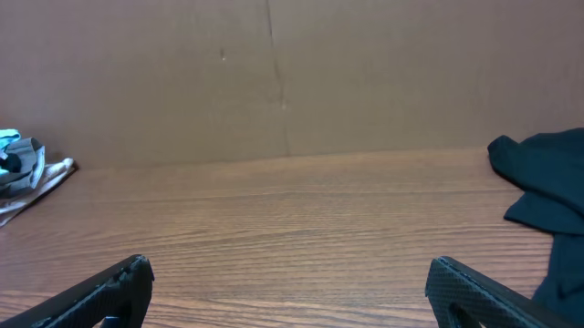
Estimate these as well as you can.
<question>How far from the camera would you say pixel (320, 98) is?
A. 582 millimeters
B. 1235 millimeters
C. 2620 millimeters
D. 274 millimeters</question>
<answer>A</answer>
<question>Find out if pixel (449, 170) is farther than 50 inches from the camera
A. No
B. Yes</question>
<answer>A</answer>
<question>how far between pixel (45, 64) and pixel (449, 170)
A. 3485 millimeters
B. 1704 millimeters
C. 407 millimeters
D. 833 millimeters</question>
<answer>D</answer>
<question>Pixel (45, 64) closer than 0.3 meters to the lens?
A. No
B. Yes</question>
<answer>A</answer>
